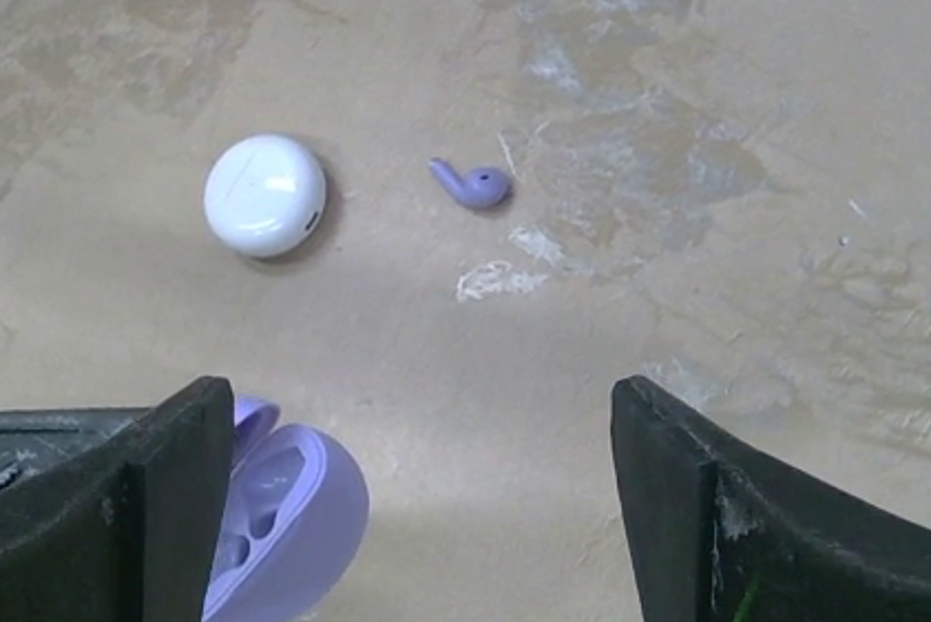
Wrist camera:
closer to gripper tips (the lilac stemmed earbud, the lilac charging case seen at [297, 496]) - the lilac charging case
